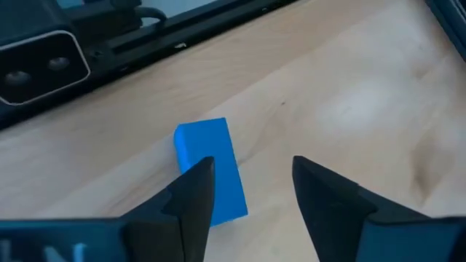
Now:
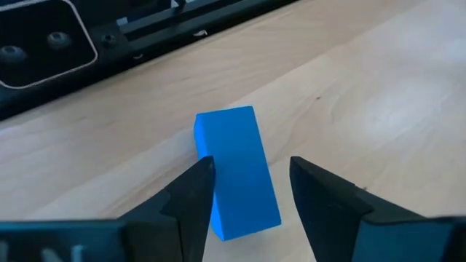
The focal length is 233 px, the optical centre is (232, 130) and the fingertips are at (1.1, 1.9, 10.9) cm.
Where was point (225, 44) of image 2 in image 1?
[202, 56]
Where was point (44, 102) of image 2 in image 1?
[39, 113]
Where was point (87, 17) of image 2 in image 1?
[82, 41]
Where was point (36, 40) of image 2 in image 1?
[39, 65]
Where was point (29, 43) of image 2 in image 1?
[33, 68]
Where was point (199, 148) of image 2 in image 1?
[180, 154]
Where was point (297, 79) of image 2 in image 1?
[265, 87]
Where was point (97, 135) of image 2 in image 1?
[91, 142]
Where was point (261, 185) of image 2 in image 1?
[231, 182]
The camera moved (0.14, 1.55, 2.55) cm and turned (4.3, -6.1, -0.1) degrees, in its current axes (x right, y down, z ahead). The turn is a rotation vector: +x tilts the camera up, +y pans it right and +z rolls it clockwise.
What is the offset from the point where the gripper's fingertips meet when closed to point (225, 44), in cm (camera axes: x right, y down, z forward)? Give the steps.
Match in image 1: (202, 56)
Lens distortion: small
With the camera's turn undone = (202, 56) rotated by (-4.3, 6.1, 0.1) degrees = (227, 75)
Parallax in y = 75 - 44 = 31 px
Pixels from centre = 75 - 130 = -55 px
Depth = (focal length × move down - pixels from centre × move ahead) / parallax = (233 × 1.55 - (-55) × 2.55) / 31 = (361.15 - (-140.25)) / 31 = 501.4 / 31 = 16.2 cm
Right of the camera = (x - centre x) × depth / focal length = (225 - 232) × 16.2 / 233 = -0.5 cm
Down from the camera = (y - centre y) × depth / focal length = (44 - 130) × 16.2 / 233 = -6.0 cm
From the fingertips = (right, down, depth) - fingertips = (-0.5, -6.0, 16.2) - (1.1, 1.9, 10.9) = (-1.6, -7.9, 5.3) cm
Between the fingers? no
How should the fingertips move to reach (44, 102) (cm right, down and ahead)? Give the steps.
Match in image 1: (39, 113)
Lens distortion: small
With the camera's turn undone = (39, 113) rotated by (-4.3, 6.1, 0.1) degrees = (78, 131)
Parallax in x = 78 - 44 = 34 px
Pixels from centre = 78 - 232 = -154 px
Depth = (focal length × move right - pixels from centre × move ahead) / parallax = (233 × 0.14 - (-154) × 2.55) / 34 = (32.62 - (-392.7)) / 34 = 425.32 / 34 = 12.5 cm
Right of the camera = (x - centre x) × depth / focal length = (44 - 232) × 12.5 / 233 = -10.1 cm
Down from the camera = (y - centre y) × depth / focal length = (102 - 130) × 12.5 / 233 = -1.5 cm
From the fingertips = (right, down, depth) - fingertips = (-10.1, -1.5, 12.5) - (1.1, 1.9, 10.9) = (-11.2, -3.4, 1.6) cm
Between the fingers? no
